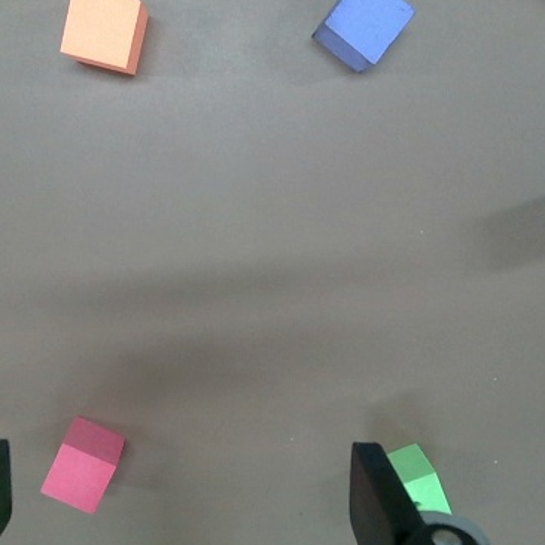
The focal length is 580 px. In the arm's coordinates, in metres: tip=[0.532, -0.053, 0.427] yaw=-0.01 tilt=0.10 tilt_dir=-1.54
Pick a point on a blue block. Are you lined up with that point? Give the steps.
Blue block: pixel (368, 18)
Going straight down, the gripper lands at: (207, 220)
Offset right in the image ≈ 0.145 m
Offset up in the image ≈ 0.185 m
Image right, in the arm's axes = (cos(yaw), sin(yaw)) = (cos(-0.01), sin(-0.01)) = (1.000, -0.010)
Image up, in the arm's axes = (-sin(yaw), cos(yaw)) = (0.010, 1.000)
Move = offset right · image right + offset up · image up = 0.145 · (1.000, -0.010) + 0.185 · (0.010, 1.000) = (0.147, 0.184) m
New position = tip + move = (0.532, -0.053) + (0.147, 0.184) = (0.679, 0.131) m
Length of the move = √(0.147² + 0.184²) = 0.236 m
Lined up (within 0.02 m)? 0.236 ≥ 0.02, so no
